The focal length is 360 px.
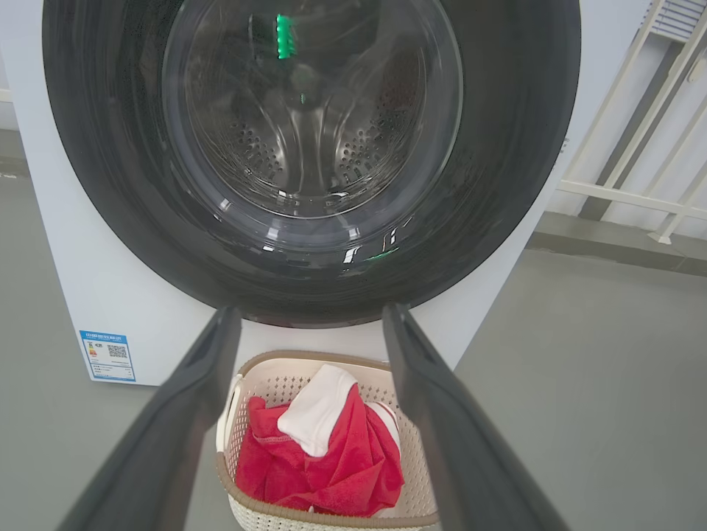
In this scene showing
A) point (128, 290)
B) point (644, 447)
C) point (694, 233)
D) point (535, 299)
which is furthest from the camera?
point (694, 233)

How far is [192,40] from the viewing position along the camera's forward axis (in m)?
0.334

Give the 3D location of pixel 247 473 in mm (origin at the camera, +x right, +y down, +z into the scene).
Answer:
(-143, 284, 461)

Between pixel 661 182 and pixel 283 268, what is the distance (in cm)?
161.0

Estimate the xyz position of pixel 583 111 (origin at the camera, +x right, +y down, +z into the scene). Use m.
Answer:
(0.235, -0.157, 0.395)

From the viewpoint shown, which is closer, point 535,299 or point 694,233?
point 535,299

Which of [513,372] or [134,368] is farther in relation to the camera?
[513,372]

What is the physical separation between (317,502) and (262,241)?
33.4cm

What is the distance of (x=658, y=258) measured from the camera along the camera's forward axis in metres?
1.575

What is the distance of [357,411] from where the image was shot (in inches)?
19.28

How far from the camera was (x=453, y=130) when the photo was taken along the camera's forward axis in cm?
40.7

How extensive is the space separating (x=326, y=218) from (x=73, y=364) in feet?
1.545

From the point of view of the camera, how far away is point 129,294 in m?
0.440

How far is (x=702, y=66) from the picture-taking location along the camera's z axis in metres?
1.256

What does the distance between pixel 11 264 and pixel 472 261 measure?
0.844 metres

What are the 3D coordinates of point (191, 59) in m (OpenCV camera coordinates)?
(-0.160, -0.204, 0.343)

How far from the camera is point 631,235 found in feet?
5.190

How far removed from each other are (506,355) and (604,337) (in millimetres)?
413

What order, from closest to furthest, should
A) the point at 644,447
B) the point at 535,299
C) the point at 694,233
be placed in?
the point at 644,447
the point at 535,299
the point at 694,233

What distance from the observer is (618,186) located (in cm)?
147.9

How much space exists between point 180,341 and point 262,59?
1.252ft

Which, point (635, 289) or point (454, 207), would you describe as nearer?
point (454, 207)

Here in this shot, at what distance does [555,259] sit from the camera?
4.752 ft
